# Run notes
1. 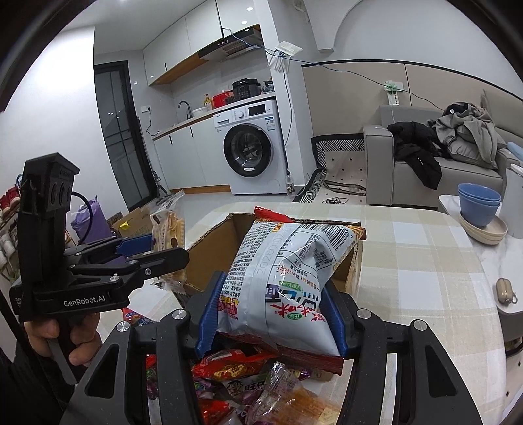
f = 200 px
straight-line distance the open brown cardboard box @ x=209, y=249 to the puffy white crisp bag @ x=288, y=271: 25 cm.
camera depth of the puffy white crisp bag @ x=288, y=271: 9 cm.
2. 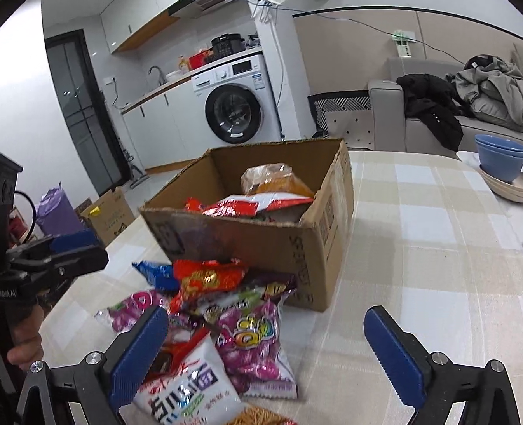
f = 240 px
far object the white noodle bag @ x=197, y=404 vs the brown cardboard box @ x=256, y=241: The brown cardboard box.
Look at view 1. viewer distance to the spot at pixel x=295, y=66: 172 cm.
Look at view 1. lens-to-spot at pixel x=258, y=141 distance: 192 cm.
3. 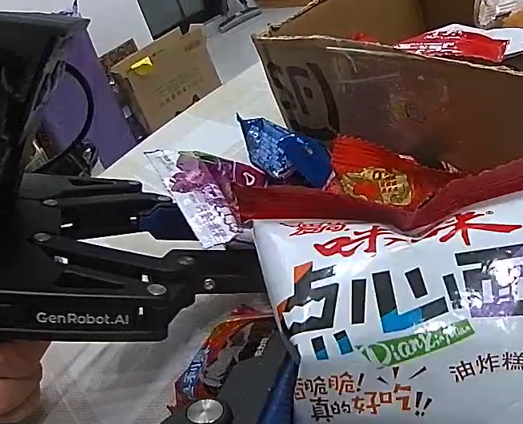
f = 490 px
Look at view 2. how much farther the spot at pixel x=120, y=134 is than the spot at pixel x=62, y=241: 246 cm.
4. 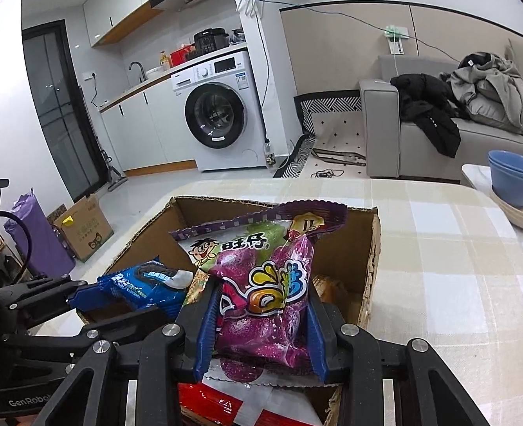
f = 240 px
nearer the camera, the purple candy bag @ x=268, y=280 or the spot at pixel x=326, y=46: The purple candy bag @ x=268, y=280.
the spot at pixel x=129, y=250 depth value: 21 cm.
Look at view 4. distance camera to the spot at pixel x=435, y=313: 20 cm.
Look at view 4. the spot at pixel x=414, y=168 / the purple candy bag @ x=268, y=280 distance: 156 cm.
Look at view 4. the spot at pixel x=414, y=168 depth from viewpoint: 129 cm.
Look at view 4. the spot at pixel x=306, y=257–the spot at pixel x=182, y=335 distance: 7 cm.
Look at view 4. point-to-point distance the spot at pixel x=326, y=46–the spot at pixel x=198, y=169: 168 cm.
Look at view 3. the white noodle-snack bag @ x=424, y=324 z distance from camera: 9 cm.
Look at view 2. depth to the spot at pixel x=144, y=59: 268 cm.
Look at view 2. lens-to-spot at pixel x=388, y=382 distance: 14 cm.
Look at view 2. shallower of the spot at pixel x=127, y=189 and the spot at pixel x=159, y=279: The spot at pixel x=159, y=279.
